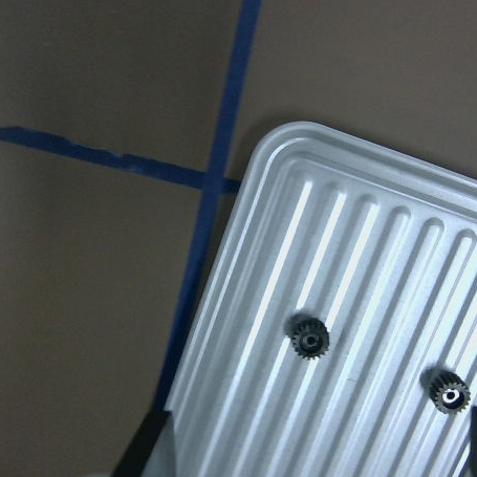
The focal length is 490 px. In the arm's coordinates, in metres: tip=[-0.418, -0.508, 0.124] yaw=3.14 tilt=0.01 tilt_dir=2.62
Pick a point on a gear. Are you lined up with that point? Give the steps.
Gear: at (309, 338)
Spot straight below the gripper: (301, 317)
Error right in the picture: about 0.004 m
Error up in the picture: about -0.011 m
Picture right, in the arm's axes = (cos(yaw), sin(yaw)) = (cos(3.14), sin(3.14)) = (-1.000, 0.002)
Picture up, in the arm's axes = (-sin(yaw), cos(yaw)) = (-0.002, -1.000)
Move = error right * picture right + error up * picture up = 0.004 * (-1.000, 0.002) + (-0.011) * (-0.002, -1.000) = (-0.004, 0.011) m
Goal = tip + move = (-0.418, -0.508) + (-0.004, 0.011) = (-0.422, -0.497) m
Length of the move = sqrt((-0.004)^2 + 0.011^2) = 0.012 m
Lined up (within 0.02 m)? 0.012 < 0.02, so yes
